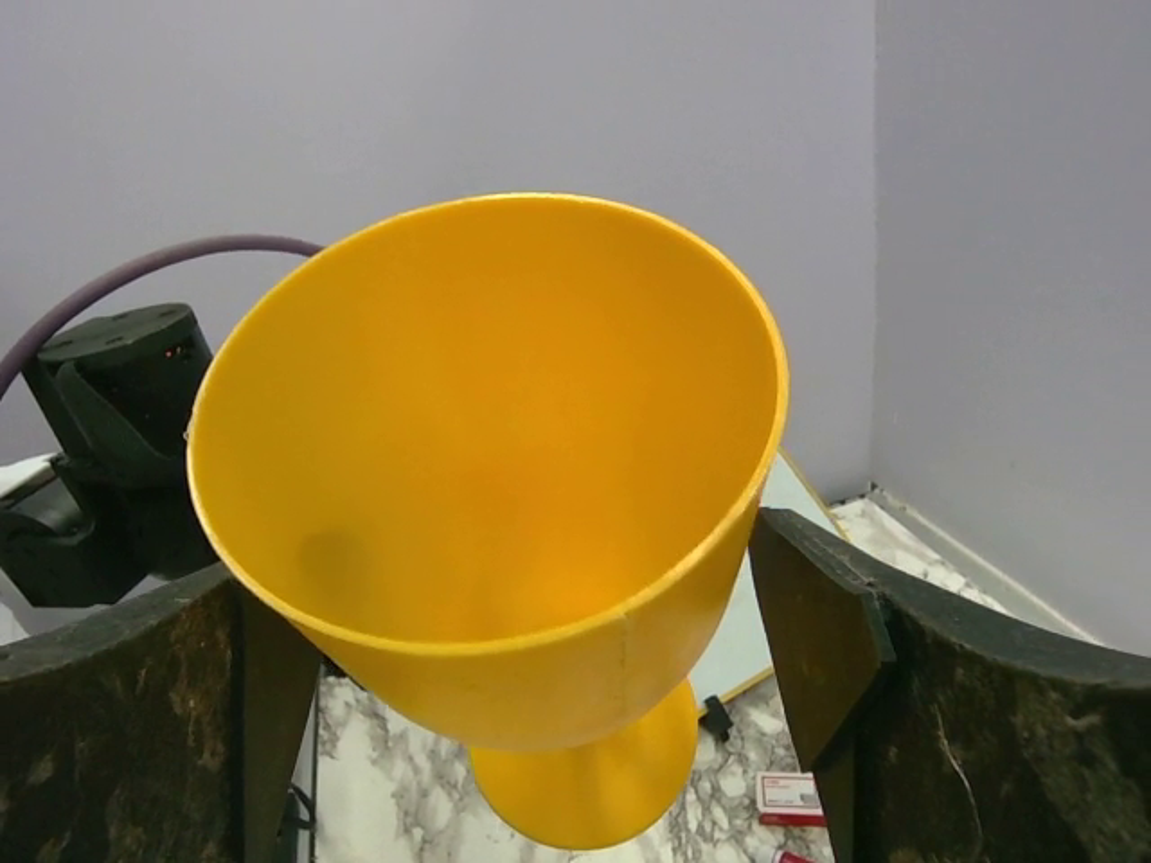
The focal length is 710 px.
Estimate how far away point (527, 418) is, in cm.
15.7
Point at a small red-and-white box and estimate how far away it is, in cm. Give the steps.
Position in the image: (785, 795)
Opposite edges: (790, 774), (790, 824)
Size in the image = 824 - 774 = 50 px
Actual size ~ 3.8 cm
Distance = focal length * actual size / size in the image = 710 * 3.8 / 50 = 54.0 cm
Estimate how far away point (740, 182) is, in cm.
73.4
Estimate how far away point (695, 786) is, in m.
0.604
